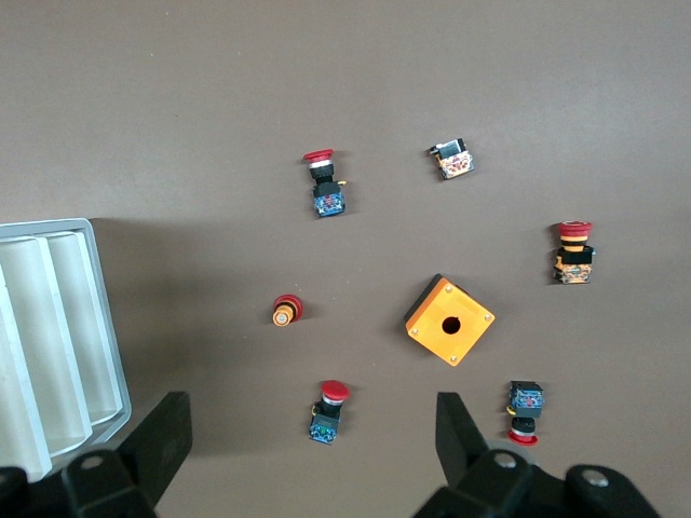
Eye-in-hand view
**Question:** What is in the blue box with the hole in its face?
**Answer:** The box with the hole in its face is yellow, not blue, and nothing can be seen inside the hole.

**Question:** depth from camera for the red-capped button at (327, 410)
(Unit: cm) Number only.
**Answer:** 56.2

**Question:** Tell me the distance from the viewpoint to the point at (356, 200). (Unit: cm) Number only.
**Answer:** 53.0

**Question:** From the camera, how far is the point at (650, 331)? (Unit: cm) Number only.
**Answer:** 54.3

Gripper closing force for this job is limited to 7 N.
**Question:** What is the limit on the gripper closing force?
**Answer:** 7 N

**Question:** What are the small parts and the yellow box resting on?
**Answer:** A plain grey surface

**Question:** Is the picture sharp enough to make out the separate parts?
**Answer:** Yes, it is fairly sharp

